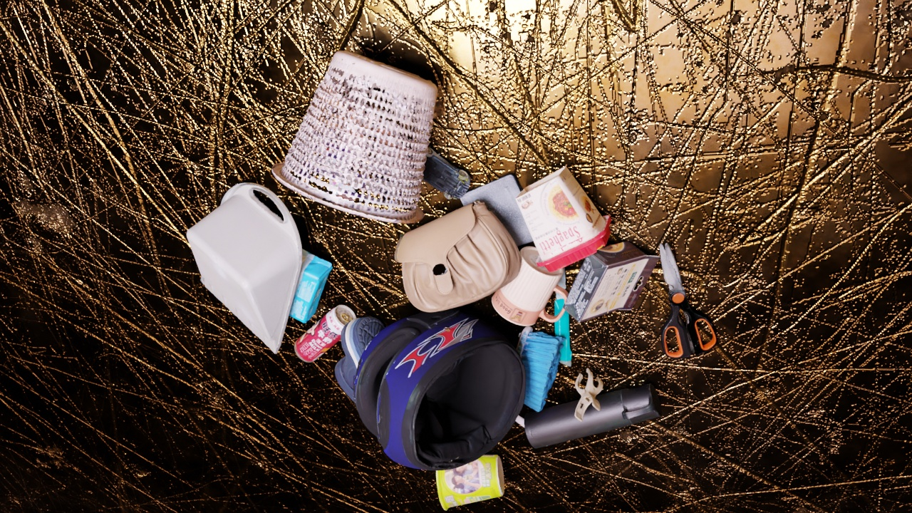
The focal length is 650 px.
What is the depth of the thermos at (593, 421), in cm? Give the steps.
Opposite edges: (525, 432), (657, 398)
Real span across the view ≈ 24.7 cm
Apparent span = √((657 - 525)² + (432 - 398)²) = 136 px
Depth = focal length × real span / apparent span = 650 × 24.7 / 136 = 118.1 cm
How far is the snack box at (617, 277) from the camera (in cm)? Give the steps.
Opposite edges: (627, 241), (582, 321)
Real span across the view ≈ 14.5 cm
Apparent span = √((627 - 582)² + (321 - 241)²) = 92 px
Depth = focal length × real span / apparent span = 650 × 14.5 / 92 = 102.4 cm
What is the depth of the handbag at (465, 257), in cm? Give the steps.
Opposite edges: (404, 289), (512, 238)
Real span across the view ≈ 19.2 cm
Apparent span = √((512 - 404)² + (289 - 238)²) = 119 px
Depth = focal length × real span / apparent span = 650 × 19.2 / 119 = 104.9 cm
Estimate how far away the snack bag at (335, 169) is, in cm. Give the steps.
Opposite edges: (337, 147), (337, 197)
Real span across the view ≈ 8.1 cm
Apparent span = 197 - 147 = 50 px
Depth = focal length × real span / apparent span = 650 × 8.1 / 50 = 105.3 cm
